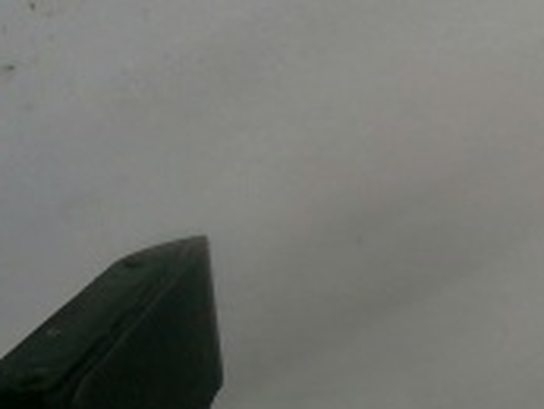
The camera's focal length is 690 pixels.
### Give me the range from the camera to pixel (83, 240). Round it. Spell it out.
Seventeen centimetres.

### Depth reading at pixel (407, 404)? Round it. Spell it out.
Sixteen centimetres.

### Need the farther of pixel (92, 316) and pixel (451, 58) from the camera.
Pixel (451, 58).

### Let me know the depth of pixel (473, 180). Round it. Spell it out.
Sixteen centimetres.

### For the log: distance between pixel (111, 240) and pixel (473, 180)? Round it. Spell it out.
Nine centimetres.

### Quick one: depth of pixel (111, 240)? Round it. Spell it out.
Seventeen centimetres.

